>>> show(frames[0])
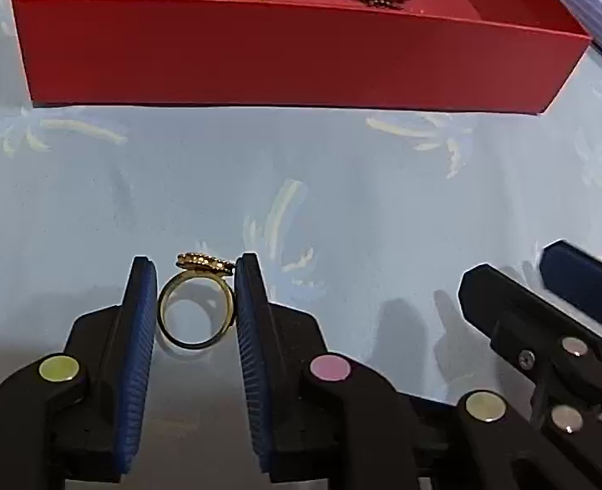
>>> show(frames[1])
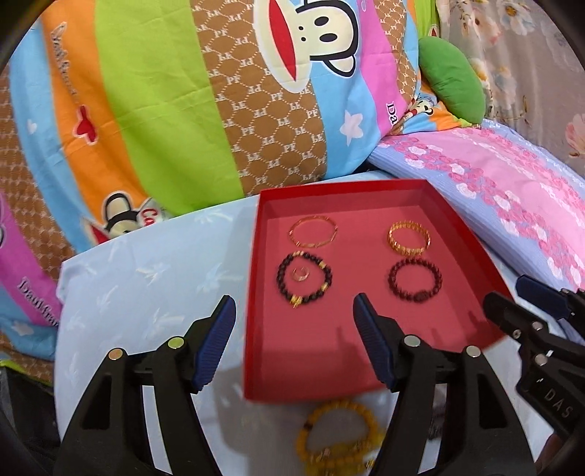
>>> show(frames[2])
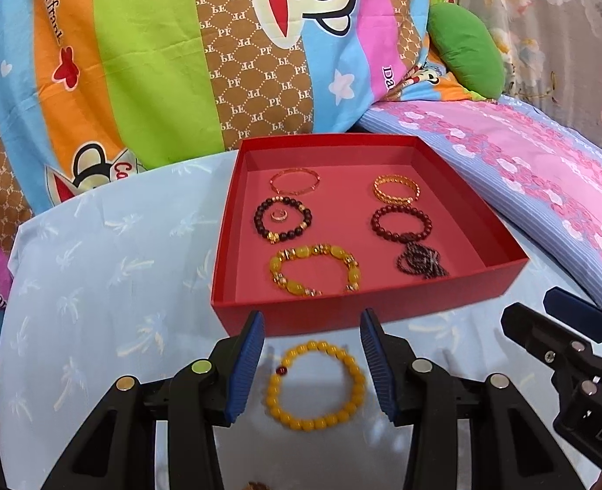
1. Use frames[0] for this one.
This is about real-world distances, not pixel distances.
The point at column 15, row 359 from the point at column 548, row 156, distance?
Roughly 22.9 cm
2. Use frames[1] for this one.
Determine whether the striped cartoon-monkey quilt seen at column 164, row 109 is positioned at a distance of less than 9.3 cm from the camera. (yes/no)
No
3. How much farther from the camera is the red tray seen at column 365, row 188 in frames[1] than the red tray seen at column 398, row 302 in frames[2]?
12.1 cm
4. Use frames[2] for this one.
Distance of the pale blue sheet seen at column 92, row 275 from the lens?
Roughly 22.5 cm
